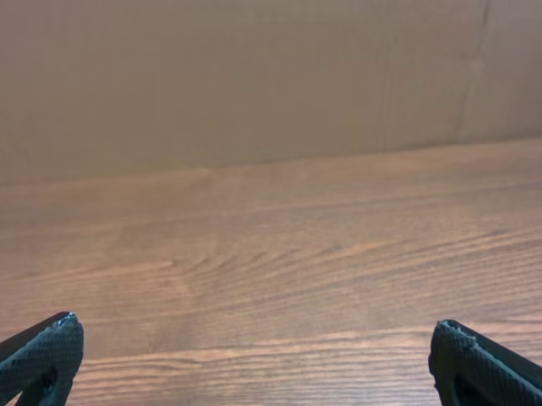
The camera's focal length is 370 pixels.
**Question:** Less than 0.3 m between the lens and the surface at (189, 99)? True or false?
**Answer:** False

**Question:** Less than 1 m between the lens and the brown cardboard wall at (234, 78)? True or false?
**Answer:** True

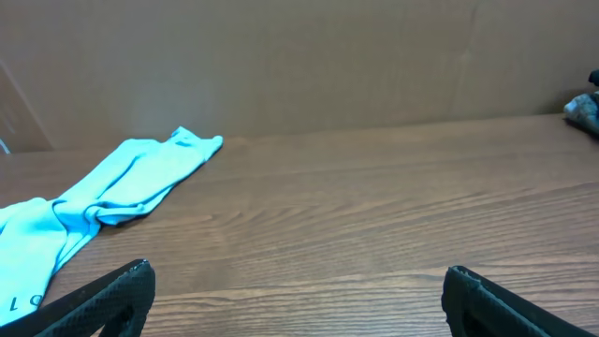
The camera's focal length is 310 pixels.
**Question:** Less than 1.1 m between the lens and the surface at (285, 44)? True or false?
**Answer:** True

**Question:** Less than 0.3 m between the lens and the cardboard wall at (299, 65)? True or false?
**Answer:** False

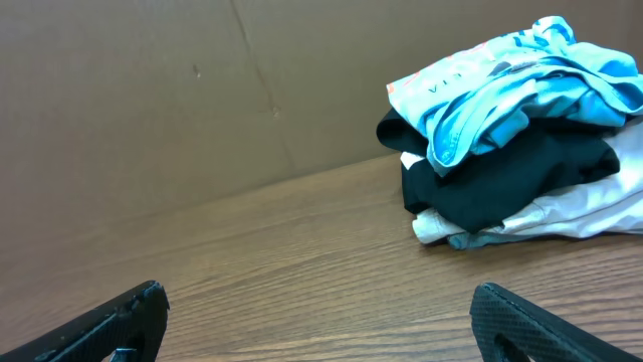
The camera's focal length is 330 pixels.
**Question:** Less than 0.53 m between the lens and the blue T-shirt at (502, 80)? True or false?
**Answer:** True

**Question:** Less than 0.81 m between the lens and the surface at (308, 284)? True or false?
**Answer:** True

